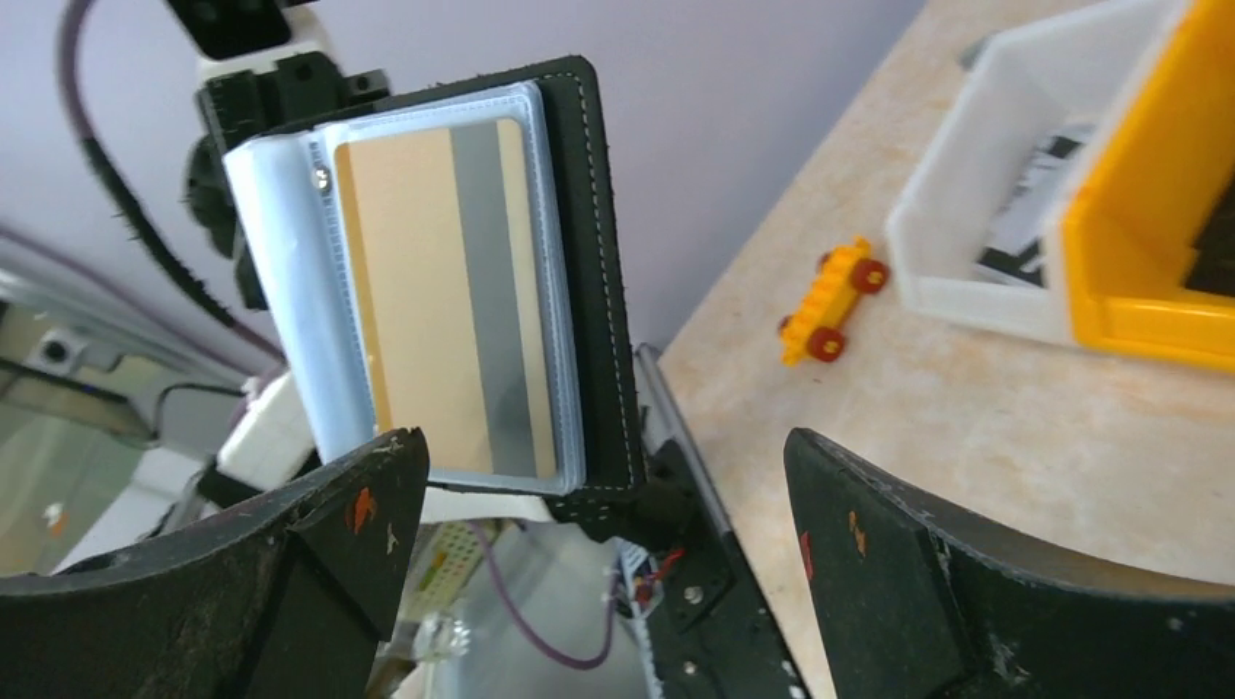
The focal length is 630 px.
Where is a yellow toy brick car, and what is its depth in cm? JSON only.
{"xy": [851, 275], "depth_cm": 50.2}
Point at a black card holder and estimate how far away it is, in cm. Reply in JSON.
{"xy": [564, 76], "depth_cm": 13.6}
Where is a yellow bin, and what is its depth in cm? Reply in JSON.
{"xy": [1151, 190], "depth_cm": 29.7}
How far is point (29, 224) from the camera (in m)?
0.662
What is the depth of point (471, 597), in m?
0.914
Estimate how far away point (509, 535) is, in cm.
90.8
